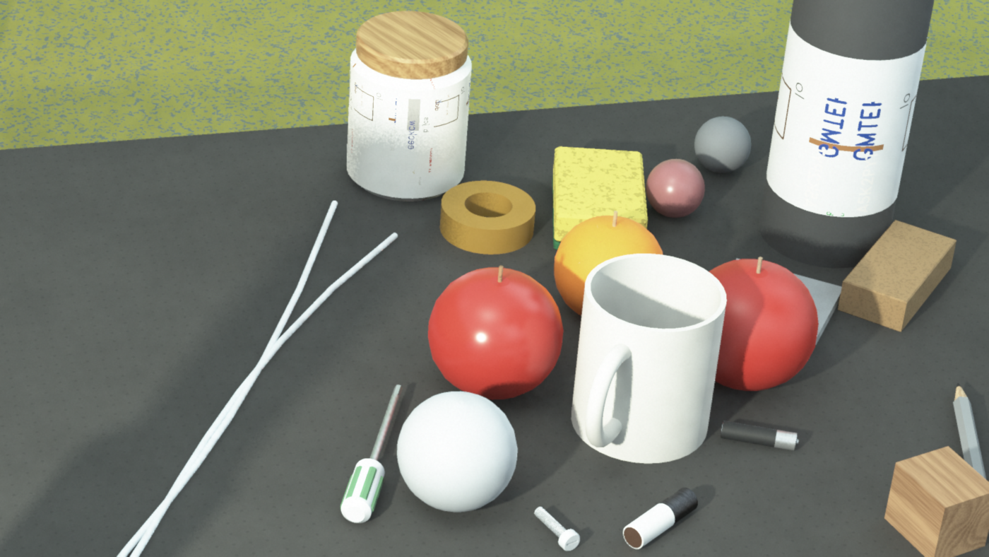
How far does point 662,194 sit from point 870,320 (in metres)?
0.17

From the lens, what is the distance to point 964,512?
1.26 meters

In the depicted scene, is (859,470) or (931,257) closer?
(859,470)

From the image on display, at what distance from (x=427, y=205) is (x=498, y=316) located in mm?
243

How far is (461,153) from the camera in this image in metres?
1.56

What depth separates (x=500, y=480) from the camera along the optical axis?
1254 millimetres

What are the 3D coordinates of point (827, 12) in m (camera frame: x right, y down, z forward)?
(0.208, -0.166, 1.432)

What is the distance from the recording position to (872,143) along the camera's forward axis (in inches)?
58.01

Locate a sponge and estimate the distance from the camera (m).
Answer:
(595, 187), 1.535 m

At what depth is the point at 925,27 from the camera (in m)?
1.45

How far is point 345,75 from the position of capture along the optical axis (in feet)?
9.98

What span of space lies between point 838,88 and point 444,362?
1.045 ft

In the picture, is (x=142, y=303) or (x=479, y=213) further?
(x=479, y=213)

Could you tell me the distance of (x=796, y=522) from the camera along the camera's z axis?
129.4 cm

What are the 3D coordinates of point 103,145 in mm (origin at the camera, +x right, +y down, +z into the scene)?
(-271, -92, 1593)

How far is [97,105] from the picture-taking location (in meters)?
2.93

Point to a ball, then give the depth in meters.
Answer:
(675,188), 1.537 meters

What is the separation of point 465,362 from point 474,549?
0.417ft

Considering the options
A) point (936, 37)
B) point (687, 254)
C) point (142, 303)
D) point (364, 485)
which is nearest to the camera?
point (364, 485)
